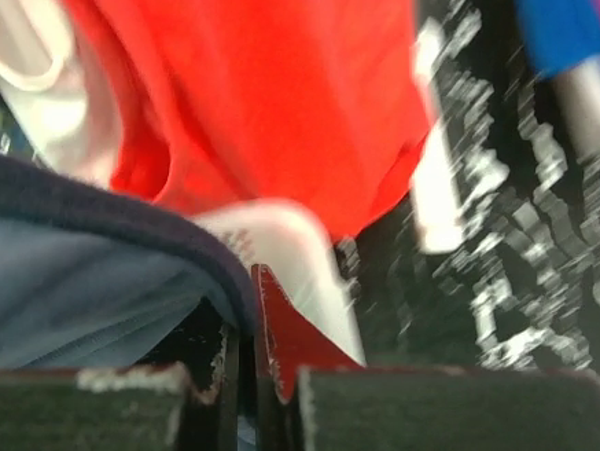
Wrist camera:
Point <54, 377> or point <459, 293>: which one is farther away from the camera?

That would be point <459, 293>.

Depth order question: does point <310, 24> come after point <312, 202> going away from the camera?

nope

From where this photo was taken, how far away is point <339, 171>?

It's roughly 32.7 centimetres from the lens.

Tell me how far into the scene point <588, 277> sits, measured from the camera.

Roughly 42.3 centimetres from the viewpoint.

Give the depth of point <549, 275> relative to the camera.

It's 42.6 centimetres away.

